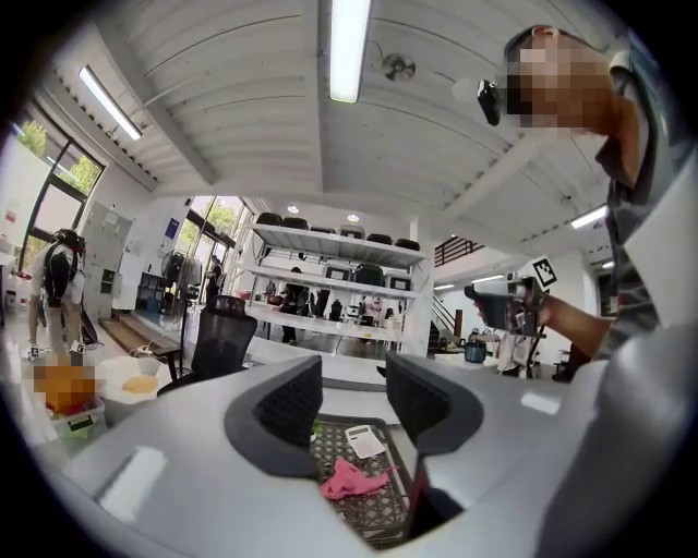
Point x=400, y=193 lies at roughly 7.1 feet from the camera.
From point x=400, y=193 to point x=214, y=216 it is 18.8 feet.
In camera coordinates, point x=449, y=189 has a depth of 6.0 feet.
From the viewpoint, point x=214, y=216 is farther than point x=405, y=190 by approximately 7.4 feet.
In this image, the depth of point x=323, y=161 is roughly 5.4 feet.
The distance between the camera and point x=474, y=165 comes out to 4.5 feet.
